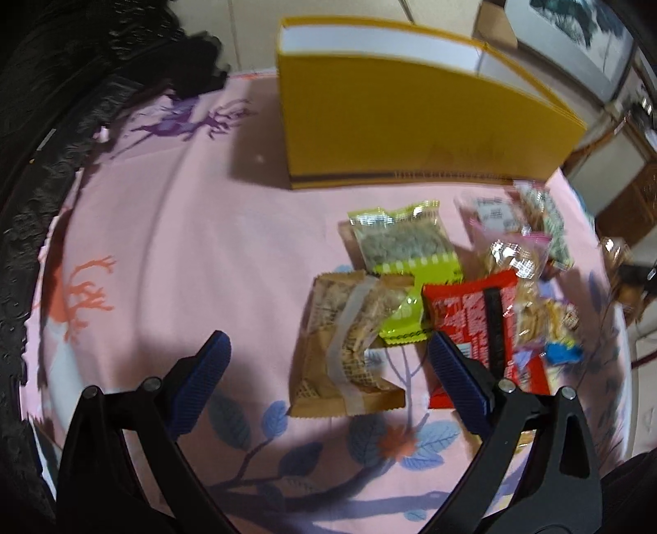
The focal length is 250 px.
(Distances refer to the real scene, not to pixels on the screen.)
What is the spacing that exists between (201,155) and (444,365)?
291 mm

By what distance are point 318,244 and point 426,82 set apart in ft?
0.46

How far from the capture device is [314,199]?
0.21 m

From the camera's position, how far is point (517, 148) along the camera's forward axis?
0.17 meters

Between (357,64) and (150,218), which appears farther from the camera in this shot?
(150,218)

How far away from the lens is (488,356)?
0.12m

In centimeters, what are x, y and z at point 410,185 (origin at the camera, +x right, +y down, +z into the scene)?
(7.7, -7.1, 22.0)

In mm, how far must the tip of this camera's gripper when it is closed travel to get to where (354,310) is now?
17

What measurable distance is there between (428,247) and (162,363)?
0.695 ft

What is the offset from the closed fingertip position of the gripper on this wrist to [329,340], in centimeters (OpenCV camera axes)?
(0.1, 0.5, -0.7)

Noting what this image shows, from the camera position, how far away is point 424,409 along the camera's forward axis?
0.449 ft

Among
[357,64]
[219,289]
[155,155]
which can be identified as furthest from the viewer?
[155,155]

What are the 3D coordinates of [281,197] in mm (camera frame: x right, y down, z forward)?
(-40, -55, 210)

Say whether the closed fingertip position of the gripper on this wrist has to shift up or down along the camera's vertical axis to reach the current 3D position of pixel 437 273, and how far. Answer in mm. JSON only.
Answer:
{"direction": "up", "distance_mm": 27}

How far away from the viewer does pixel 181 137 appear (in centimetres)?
25.9

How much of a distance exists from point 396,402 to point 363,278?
3.05 inches

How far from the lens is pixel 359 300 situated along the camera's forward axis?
137 mm

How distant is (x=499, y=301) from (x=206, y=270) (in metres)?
0.20

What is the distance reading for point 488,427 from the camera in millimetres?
53

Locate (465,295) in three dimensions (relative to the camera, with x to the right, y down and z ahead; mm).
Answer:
(82, 20, 134)

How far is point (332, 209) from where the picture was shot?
0.20 meters

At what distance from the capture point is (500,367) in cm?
11.4

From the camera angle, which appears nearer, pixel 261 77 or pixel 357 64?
pixel 357 64

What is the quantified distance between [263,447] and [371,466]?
0.229 ft

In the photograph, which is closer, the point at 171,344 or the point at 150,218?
the point at 171,344

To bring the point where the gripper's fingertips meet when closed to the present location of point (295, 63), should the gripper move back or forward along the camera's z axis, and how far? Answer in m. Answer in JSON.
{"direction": "back", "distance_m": 0.020}

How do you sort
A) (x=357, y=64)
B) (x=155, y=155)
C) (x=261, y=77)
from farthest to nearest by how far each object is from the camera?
(x=261, y=77) > (x=155, y=155) > (x=357, y=64)
